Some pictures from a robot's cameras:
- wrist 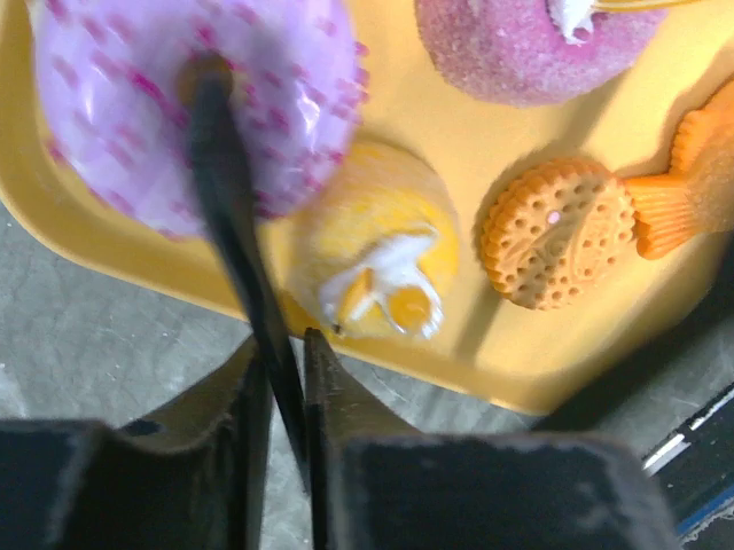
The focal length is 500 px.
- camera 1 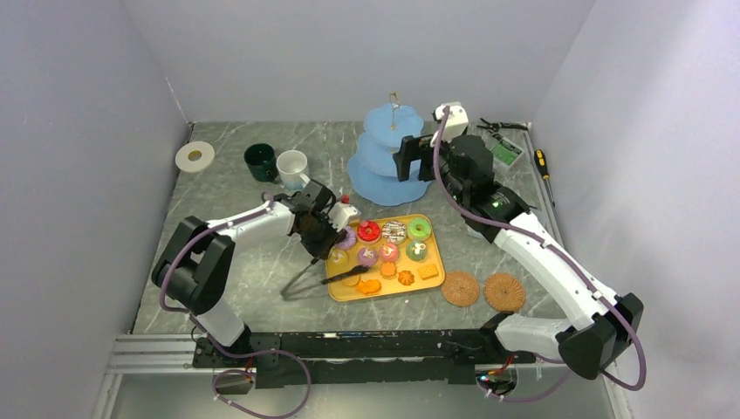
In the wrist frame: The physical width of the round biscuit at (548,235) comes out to 4.7 centimeters.
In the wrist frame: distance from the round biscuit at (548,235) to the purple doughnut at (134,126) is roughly 11.9 centimeters
